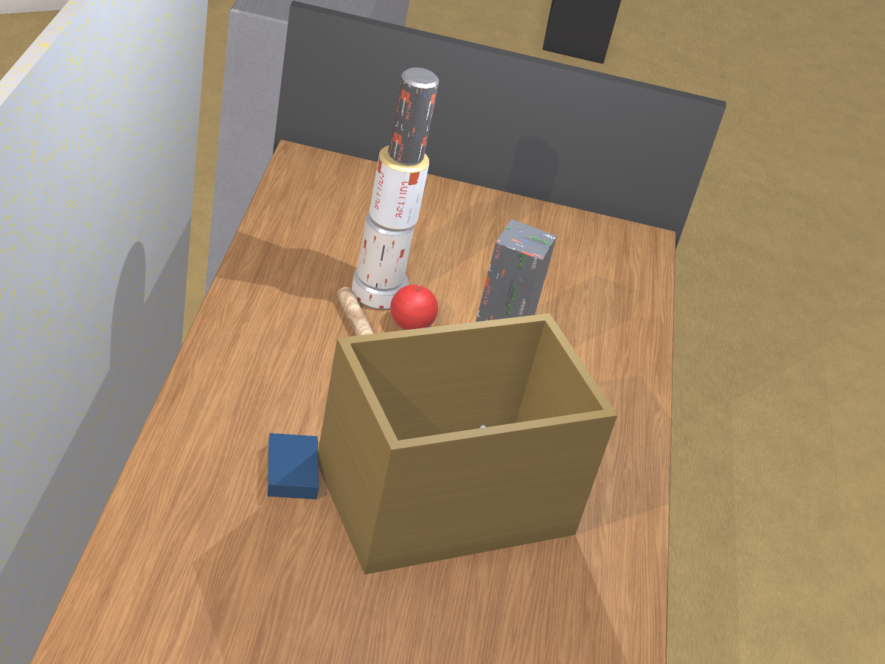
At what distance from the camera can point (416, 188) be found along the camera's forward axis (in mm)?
2003

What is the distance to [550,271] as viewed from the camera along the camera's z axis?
2.287 metres

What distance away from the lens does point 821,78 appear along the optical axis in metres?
4.530

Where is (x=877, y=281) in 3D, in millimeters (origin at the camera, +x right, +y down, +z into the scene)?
(1154, -134, 3645)

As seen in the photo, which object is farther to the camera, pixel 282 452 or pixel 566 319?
pixel 566 319

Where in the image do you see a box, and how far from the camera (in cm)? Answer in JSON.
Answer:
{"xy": [293, 466], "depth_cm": 180.3}

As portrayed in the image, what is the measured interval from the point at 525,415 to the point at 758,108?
8.753 ft

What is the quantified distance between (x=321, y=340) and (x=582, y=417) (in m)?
0.516

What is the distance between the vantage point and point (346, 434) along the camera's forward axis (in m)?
1.718

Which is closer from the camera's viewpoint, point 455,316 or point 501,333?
point 501,333

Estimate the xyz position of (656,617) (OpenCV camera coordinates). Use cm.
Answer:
(27.1, 36.3, 174.5)

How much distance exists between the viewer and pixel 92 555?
1.661 m

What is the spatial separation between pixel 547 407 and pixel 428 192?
26.85 inches

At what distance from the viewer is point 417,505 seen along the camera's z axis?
1663 mm

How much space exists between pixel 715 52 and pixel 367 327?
2.839 metres

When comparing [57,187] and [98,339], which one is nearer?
[57,187]

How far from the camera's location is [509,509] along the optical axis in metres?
1.739

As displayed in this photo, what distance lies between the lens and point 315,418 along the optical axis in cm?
191.4
